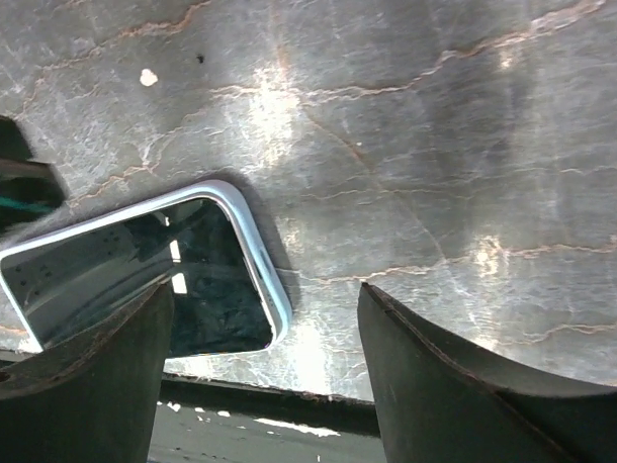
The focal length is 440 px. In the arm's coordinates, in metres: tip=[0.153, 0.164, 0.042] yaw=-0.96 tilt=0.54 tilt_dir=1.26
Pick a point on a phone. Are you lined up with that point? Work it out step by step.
Phone: pixel (178, 242)
Spot straight below the gripper: (293, 251)
Offset right in the image ≈ -0.049 m
Offset up in the image ≈ -0.001 m
Image right, in the arm's axes = (cos(yaw), sin(yaw)) = (cos(-0.96), sin(-0.96)) = (0.574, -0.819)
Image up, in the arm's axes = (-sin(yaw), cos(yaw)) = (0.819, 0.574)
Move = offset right * image right + offset up * image up = -0.049 * (0.574, -0.819) + (-0.001) * (0.819, 0.574) = (-0.029, 0.040) m
Target = tip + move = (0.153, 0.164) + (-0.029, 0.040) = (0.124, 0.204) m
Length of the move = sqrt((-0.029)^2 + 0.040^2) = 0.049 m
Lined up (within 0.02 m)? 0.049 >= 0.02, so no
